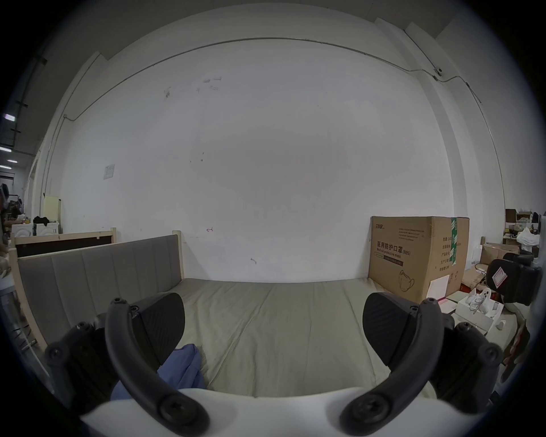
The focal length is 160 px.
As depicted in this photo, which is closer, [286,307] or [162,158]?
[286,307]

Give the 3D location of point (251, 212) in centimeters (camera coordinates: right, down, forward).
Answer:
(-15.4, -4.9, 115.3)

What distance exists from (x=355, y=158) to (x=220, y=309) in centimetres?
141.6

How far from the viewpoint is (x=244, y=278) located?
115.1 centimetres

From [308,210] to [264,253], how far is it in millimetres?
445

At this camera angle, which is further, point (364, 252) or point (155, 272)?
point (364, 252)

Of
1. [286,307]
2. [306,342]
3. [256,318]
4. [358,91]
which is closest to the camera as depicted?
[306,342]

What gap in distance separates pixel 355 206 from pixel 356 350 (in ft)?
3.31

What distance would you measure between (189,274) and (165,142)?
1.18 meters

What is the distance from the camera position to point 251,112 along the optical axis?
1145 mm

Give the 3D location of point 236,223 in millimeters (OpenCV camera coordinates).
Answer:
(-268, 29, 1152)

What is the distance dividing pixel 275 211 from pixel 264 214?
0.08m

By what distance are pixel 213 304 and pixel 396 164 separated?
5.863 ft

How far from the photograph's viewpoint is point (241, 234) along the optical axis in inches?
45.38

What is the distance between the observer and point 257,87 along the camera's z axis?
1.14 meters

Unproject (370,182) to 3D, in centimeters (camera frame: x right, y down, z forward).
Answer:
(80.0, -30.3, 115.1)

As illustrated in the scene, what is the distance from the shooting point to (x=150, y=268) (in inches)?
28.99

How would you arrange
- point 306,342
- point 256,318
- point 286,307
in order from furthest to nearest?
1. point 286,307
2. point 256,318
3. point 306,342

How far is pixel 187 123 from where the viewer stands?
3.752 ft

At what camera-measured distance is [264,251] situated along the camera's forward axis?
1.15 m

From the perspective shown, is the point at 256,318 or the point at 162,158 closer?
the point at 256,318

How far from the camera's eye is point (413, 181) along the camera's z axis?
1.14 m

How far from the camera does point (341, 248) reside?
1.16 metres
